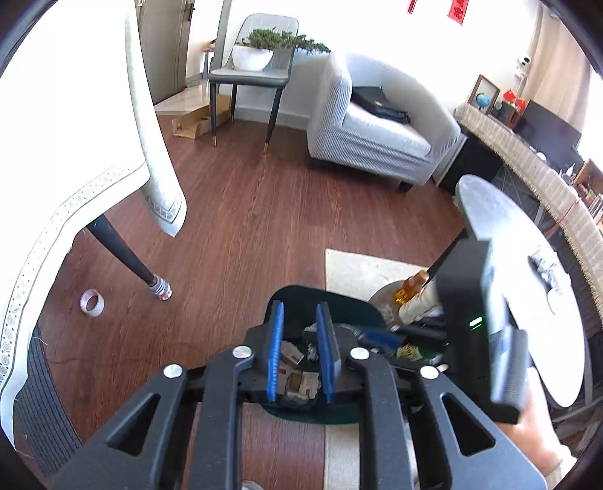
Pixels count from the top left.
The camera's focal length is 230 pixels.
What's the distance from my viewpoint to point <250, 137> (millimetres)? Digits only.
1282

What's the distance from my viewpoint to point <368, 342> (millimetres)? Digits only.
187

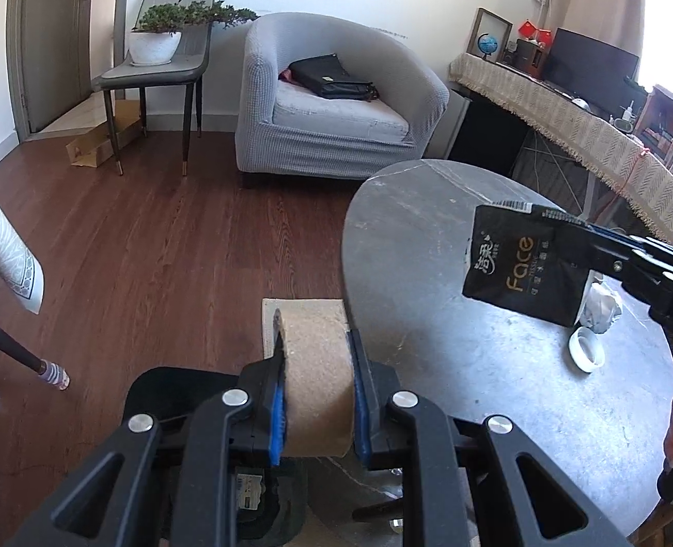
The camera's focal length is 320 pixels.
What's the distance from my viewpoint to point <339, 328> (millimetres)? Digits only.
103

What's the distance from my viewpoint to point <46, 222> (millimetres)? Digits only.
775

